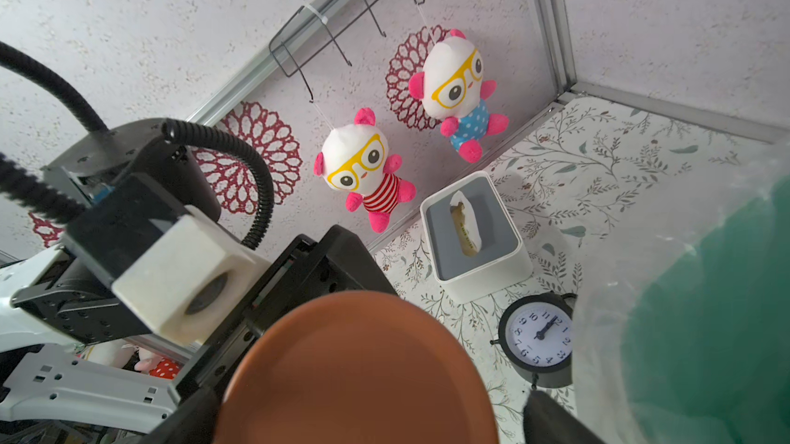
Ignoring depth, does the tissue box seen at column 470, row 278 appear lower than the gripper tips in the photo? No.
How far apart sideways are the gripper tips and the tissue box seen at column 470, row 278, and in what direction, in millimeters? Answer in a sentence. To line the gripper up with the tissue box seen at column 470, row 278, it needs to move 131 millimeters right.
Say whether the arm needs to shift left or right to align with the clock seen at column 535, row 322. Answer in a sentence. The side of the gripper that the clock seen at column 535, row 322 is on is the right.
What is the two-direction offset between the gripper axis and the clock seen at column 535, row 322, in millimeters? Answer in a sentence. Aligning the claw with the clock seen at column 535, row 322 in gripper coordinates takes 188 millimeters right and 163 millimeters down.
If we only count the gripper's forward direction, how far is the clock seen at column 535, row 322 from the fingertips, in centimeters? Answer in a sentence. Only counting the approach direction, the clock seen at column 535, row 322 is forward of the fingertip plane by 22.1 centimeters.
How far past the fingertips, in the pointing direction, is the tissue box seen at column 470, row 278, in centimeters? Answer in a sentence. Ignoring sideways offset, the tissue box seen at column 470, row 278 is ahead of the fingertips along the gripper's pointing direction by 29.4 centimeters.
